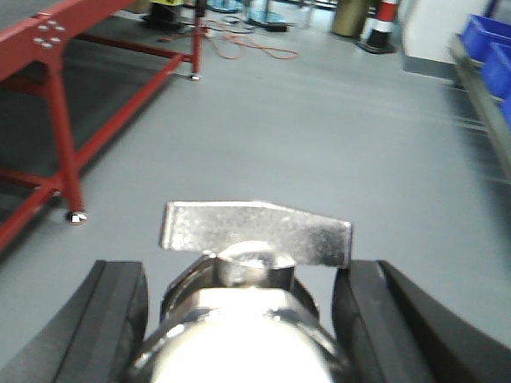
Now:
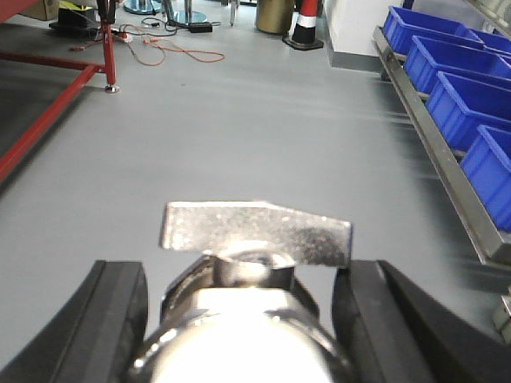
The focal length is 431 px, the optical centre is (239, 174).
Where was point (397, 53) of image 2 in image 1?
[474, 60]
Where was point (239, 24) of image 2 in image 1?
[314, 26]
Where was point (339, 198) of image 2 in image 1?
[403, 192]
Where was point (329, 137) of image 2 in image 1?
[397, 136]
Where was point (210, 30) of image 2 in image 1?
[285, 30]
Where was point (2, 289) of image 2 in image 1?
[100, 234]
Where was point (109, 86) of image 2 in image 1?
[192, 75]
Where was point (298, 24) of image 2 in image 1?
[373, 29]
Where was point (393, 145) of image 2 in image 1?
[461, 149]
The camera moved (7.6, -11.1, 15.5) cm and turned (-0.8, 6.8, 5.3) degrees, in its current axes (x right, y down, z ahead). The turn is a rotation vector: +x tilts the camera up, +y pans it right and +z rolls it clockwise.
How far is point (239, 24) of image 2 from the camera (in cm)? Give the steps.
In image 1: (314, 26)
Lens distortion: small
Corrected for the turn = (314, 26) rotated by (0.8, -6.8, -5.3) degrees = (248, 17)
Parallax in x = 248 − 239 = 9 px, too small to triangulate
Depth by eye ≈ 344.2 cm
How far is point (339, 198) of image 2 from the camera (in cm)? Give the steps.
In image 1: (403, 192)
Lens distortion: small
Corrected for the turn = (403, 192) rotated by (0.8, -6.8, -5.3) degrees = (347, 173)
Parallax in y = 173 − 198 = -25 px
Pixels from centre = 173 − 174 = -1 px
Depth = (focal length × move down − pixels from centre × move ahead) / parallax = (431 × (-11.1) − (-1) × 15.5) / (-25) = (-4784.1 − (-15.5)) / (-25) = -4768.6 / (-25) = 190.7 cm
